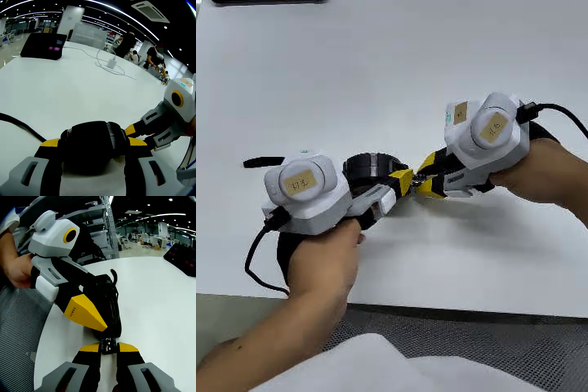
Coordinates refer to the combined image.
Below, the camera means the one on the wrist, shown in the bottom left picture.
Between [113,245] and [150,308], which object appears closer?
[150,308]

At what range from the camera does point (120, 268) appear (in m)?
0.32

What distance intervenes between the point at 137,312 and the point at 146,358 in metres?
0.10

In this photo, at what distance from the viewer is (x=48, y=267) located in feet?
0.33

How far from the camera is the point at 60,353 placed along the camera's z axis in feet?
0.41

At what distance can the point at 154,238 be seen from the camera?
8.517 feet

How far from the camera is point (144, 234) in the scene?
294.9 centimetres

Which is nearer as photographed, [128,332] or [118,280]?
[128,332]

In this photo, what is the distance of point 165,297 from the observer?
0.17 metres

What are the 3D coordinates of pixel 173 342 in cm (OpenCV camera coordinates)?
(12.9, 8.4, 8.8)

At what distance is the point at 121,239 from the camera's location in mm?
3589

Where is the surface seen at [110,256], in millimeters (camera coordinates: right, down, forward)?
(140, -448, 944)

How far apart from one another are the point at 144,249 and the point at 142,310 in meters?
3.67

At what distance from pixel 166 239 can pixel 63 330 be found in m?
4.41

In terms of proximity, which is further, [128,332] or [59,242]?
[128,332]

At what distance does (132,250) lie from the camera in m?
2.90

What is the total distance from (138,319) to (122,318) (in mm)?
32
